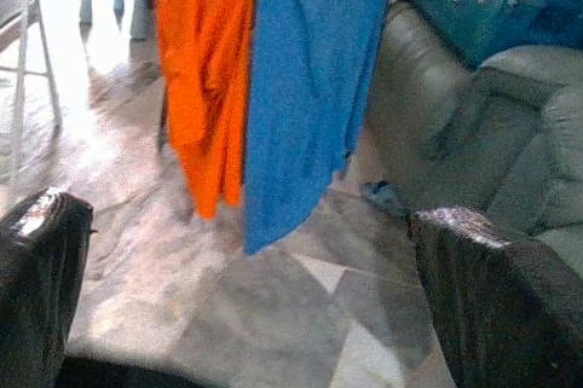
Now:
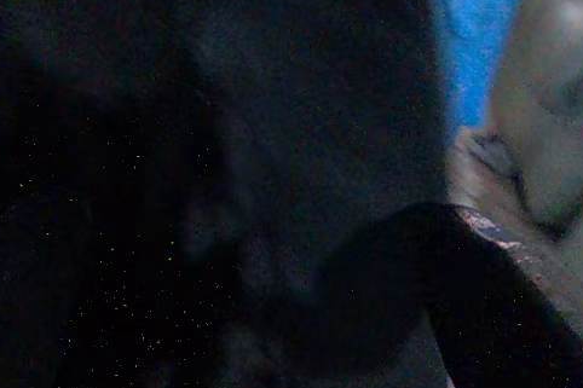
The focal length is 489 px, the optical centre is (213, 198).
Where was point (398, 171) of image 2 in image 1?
moved
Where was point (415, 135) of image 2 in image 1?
moved
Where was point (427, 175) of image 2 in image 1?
moved
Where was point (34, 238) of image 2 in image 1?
on the gripper
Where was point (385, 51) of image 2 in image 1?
moved
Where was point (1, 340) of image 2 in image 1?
on the gripper
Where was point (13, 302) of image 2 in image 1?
on the gripper
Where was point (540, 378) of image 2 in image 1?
on the gripper
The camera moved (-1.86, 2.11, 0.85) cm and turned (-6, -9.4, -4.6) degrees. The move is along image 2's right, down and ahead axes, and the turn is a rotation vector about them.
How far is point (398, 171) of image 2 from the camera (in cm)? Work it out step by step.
Same point in image 1: it moved, so can't triangulate
Depth: about 10.1 cm
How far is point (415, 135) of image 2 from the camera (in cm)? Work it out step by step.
Same point in image 1: it moved, so can't triangulate
Depth: about 9.8 cm
